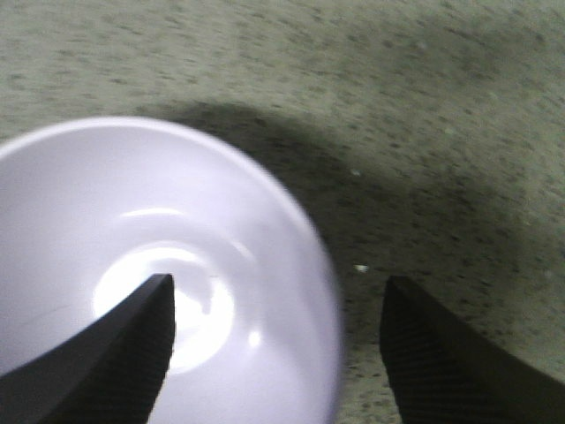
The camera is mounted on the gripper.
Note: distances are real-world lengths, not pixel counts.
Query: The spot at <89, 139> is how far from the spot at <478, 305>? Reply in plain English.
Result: The distance is about 0.157 m.
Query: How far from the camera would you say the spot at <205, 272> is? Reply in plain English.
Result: 0.172 m, roughly.
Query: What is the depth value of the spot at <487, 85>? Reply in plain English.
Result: Maybe 0.181 m.
